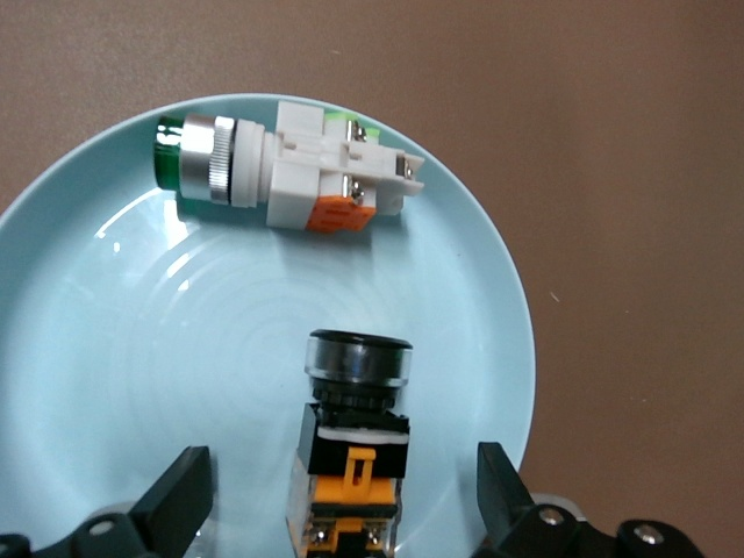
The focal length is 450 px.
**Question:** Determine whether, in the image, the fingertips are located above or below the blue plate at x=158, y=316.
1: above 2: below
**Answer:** 2

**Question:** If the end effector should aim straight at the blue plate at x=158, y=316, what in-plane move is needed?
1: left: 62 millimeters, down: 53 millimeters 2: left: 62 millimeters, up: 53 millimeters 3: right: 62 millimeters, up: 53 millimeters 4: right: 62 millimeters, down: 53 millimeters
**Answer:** 2

